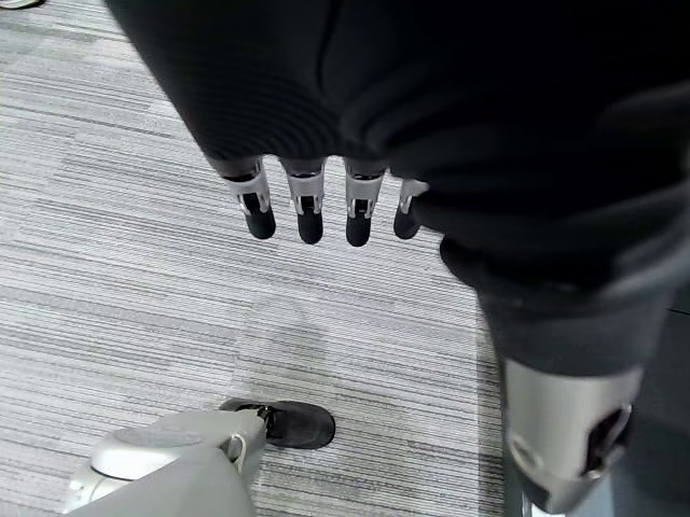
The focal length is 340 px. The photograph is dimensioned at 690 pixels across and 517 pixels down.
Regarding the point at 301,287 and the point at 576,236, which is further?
the point at 301,287

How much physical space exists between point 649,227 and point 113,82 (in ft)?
3.338

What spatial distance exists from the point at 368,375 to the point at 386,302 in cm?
14.1

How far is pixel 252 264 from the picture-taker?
24.96 inches

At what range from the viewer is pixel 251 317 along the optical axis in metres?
0.596

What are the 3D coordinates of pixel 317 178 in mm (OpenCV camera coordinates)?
(-19, -51, 172)

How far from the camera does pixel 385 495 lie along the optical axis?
0.520 meters

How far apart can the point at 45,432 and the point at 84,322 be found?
16.8 cm

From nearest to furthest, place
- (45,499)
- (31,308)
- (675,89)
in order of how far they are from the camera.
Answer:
(675,89) → (45,499) → (31,308)

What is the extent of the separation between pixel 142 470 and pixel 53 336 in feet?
1.529

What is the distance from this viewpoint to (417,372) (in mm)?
597

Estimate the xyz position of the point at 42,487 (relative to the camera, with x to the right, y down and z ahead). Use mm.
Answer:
(-442, 298, 465)

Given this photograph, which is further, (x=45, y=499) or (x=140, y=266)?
(x=140, y=266)

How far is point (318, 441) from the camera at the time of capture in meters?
0.528

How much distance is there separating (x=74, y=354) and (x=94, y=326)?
49mm

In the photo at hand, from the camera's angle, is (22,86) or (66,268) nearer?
(66,268)

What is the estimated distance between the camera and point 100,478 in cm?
22.0

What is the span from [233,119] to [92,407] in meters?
0.621

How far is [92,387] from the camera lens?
0.522 m

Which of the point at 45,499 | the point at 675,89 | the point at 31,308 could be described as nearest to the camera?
the point at 675,89

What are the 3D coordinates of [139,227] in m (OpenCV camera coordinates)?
(-0.403, -0.093, 0.631)

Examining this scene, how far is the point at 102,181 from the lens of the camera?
0.657 meters

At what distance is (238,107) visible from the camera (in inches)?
2.75
